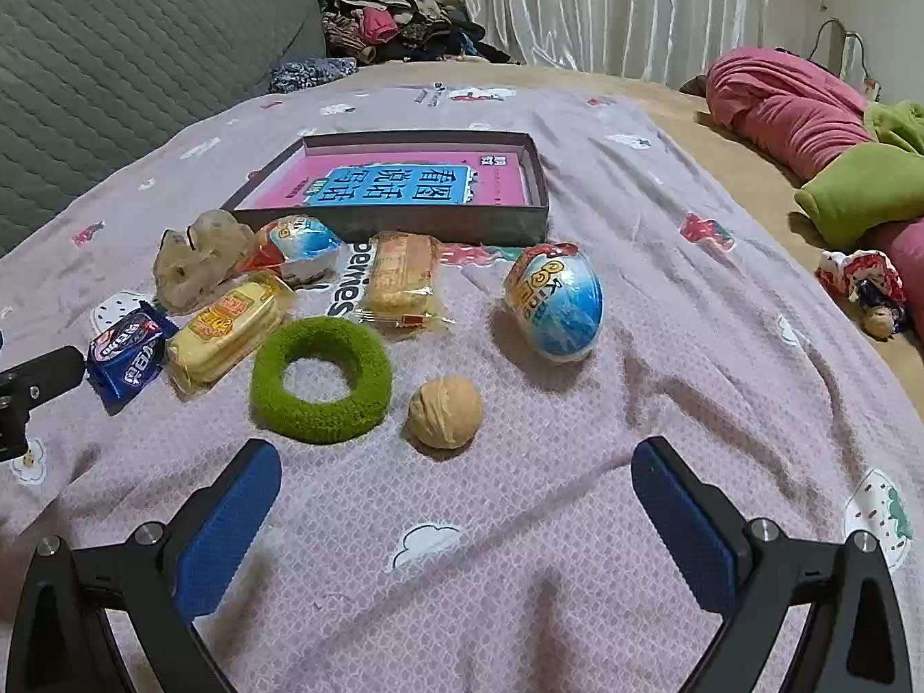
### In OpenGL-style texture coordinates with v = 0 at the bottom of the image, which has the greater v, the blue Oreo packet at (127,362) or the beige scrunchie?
the beige scrunchie

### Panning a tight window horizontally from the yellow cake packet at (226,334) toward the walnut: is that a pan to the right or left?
right

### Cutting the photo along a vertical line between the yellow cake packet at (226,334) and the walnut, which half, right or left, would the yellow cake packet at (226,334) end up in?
left

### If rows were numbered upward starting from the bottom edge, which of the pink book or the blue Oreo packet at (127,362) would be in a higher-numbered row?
the pink book

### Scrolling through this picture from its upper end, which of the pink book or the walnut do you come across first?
the pink book

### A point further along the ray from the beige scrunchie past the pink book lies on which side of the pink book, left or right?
right

